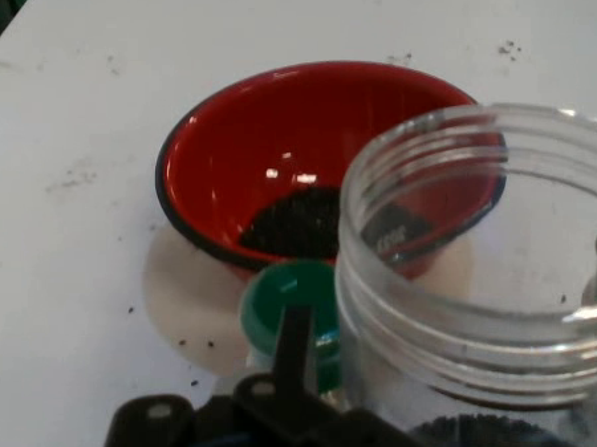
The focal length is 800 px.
the surface at (304, 177) distance to camera:
423 millimeters
depth to the surface at (173, 251):
407 millimeters
distance the surface at (48, 260) to the surface at (0, 236):
36 millimeters
